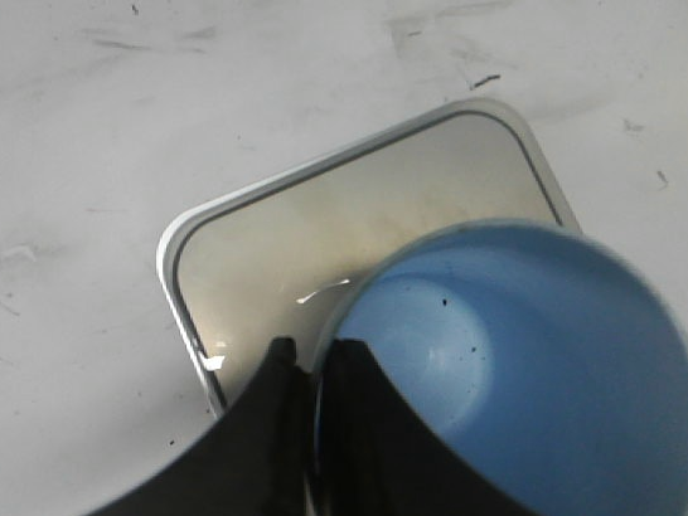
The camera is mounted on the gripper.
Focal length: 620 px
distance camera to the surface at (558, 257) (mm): 156
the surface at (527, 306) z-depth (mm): 172
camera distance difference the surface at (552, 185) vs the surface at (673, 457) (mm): 126
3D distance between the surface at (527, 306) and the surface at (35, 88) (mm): 204
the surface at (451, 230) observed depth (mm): 152
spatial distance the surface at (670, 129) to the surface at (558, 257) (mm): 161
